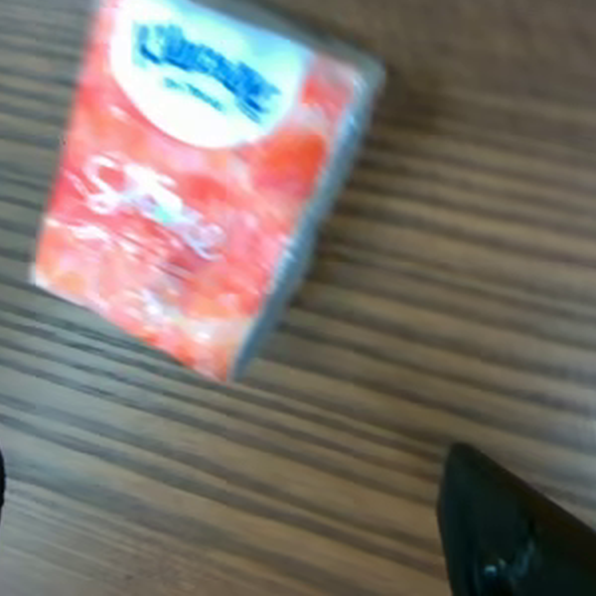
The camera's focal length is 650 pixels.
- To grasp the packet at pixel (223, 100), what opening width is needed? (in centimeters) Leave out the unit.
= 5.5
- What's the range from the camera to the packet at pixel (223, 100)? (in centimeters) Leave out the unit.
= 11.9
